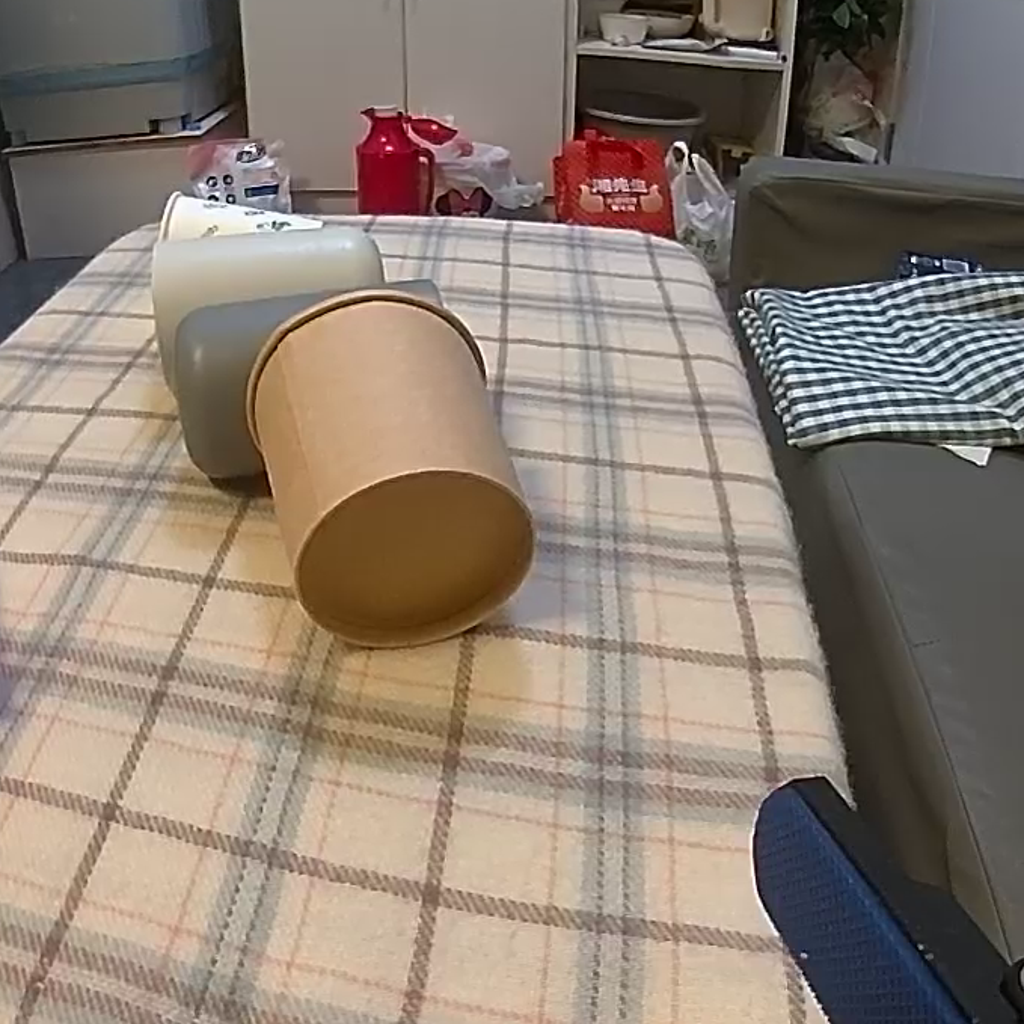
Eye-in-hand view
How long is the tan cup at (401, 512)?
0.116 metres

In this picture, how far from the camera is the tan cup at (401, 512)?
0.260 metres

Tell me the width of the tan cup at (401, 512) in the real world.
0.069 metres

